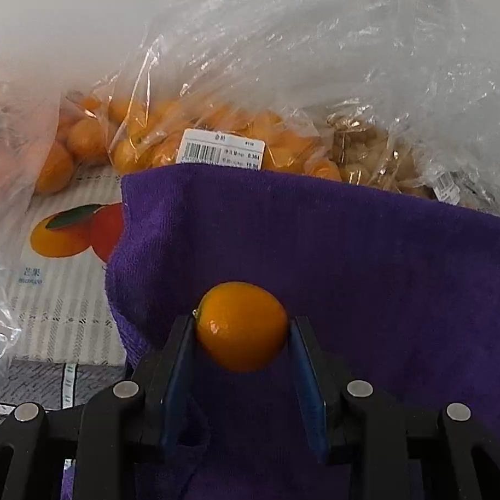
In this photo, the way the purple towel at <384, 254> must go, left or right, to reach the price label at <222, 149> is left.
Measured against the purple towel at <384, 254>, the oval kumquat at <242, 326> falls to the left in the image.
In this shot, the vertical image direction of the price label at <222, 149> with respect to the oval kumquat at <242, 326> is up.
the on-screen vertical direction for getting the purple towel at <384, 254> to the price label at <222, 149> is up
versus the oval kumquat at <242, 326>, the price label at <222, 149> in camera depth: farther
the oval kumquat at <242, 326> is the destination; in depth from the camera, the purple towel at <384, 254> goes closer
